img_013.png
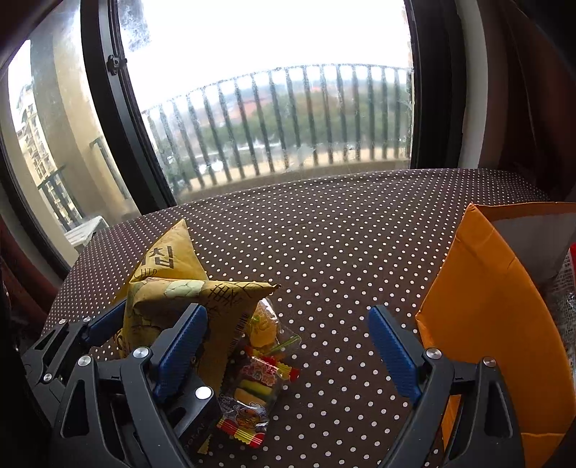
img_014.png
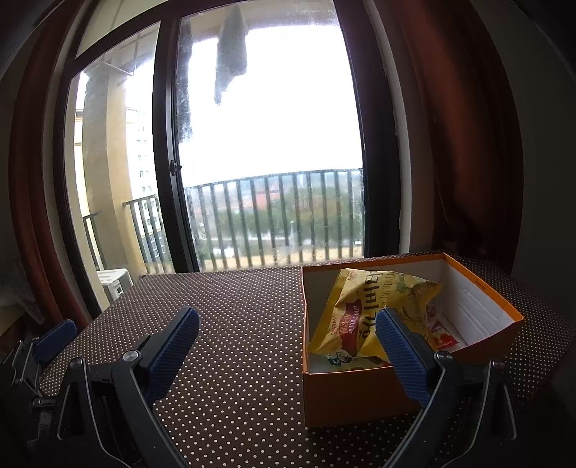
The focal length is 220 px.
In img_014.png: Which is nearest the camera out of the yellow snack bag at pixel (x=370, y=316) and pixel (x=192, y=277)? The yellow snack bag at pixel (x=370, y=316).
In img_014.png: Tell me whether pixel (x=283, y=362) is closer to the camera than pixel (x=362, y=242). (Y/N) Y.
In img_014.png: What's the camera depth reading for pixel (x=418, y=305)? 20.5 centimeters.
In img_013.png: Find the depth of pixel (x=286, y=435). 11.2 centimeters.
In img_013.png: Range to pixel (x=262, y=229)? 27.6 centimeters.
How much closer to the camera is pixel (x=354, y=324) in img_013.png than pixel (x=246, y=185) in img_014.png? 60.4 centimeters.
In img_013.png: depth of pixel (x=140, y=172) 42.3 centimeters.
